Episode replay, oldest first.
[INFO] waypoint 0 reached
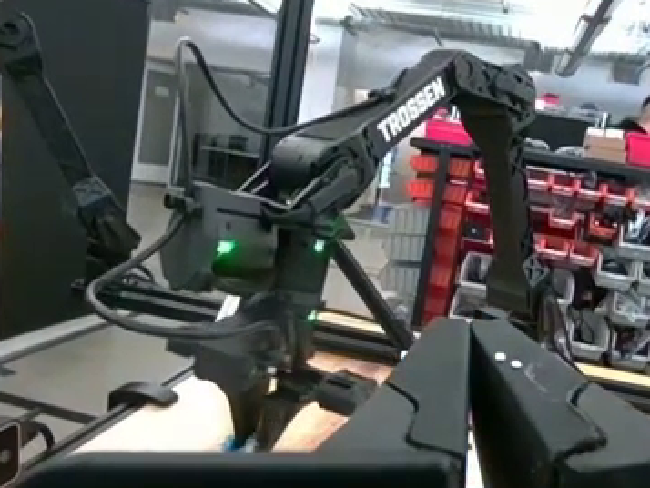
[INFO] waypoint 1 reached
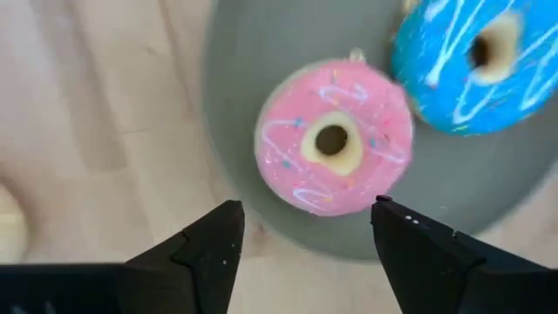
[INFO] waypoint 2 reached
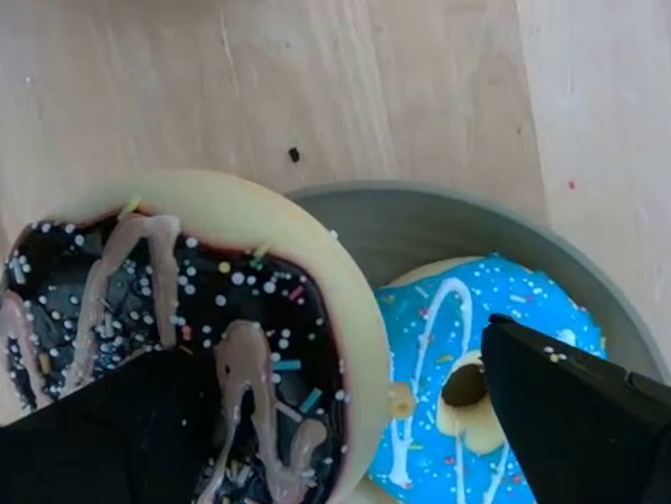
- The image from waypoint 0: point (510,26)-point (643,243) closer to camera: Point (643,243).
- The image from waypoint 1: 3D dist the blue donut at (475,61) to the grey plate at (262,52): 0.1m.
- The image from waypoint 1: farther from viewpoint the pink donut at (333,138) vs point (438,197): Point (438,197).
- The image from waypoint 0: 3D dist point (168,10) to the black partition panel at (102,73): 2.2m.
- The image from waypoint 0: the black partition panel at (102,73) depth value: 2.9m.
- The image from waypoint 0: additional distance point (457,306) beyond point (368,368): 1.6m.
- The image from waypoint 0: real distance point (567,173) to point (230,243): 1.9m.
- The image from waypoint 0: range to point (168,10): 4.8m.
